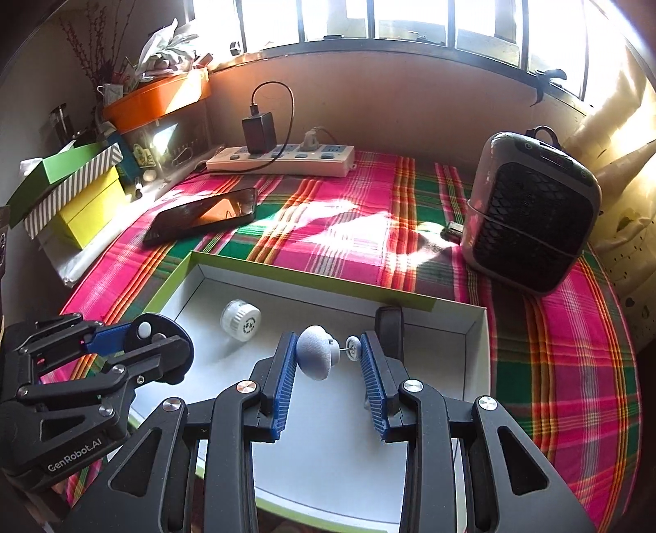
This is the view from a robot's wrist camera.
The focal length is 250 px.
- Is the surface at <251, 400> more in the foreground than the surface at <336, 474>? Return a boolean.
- true
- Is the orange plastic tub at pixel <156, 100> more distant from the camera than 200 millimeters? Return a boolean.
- true
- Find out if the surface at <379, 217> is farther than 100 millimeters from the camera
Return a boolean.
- true
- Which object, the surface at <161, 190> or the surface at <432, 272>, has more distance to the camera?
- the surface at <161, 190>
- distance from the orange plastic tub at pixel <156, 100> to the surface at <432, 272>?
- around 541 millimeters
